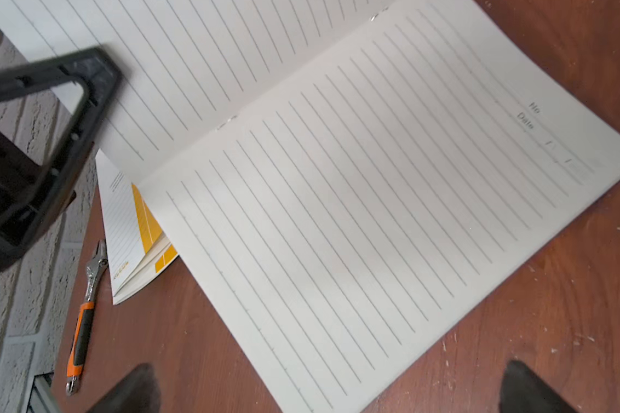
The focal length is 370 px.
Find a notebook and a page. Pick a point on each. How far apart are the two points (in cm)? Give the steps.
Notebook: at (355, 154), depth ≈ 20.5 cm
Page: at (380, 188), depth ≈ 20.6 cm
Gap across the image ≈ 2.3 cm
Depth gap = 20.6 − 20.5 = 0.1 cm
Distance = √(gap across the image² + depth gap²) = √(2.3² + 0.1²) = 2.3 cm
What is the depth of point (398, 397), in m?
0.224
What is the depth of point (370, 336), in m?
0.185
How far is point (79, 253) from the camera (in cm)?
64.8
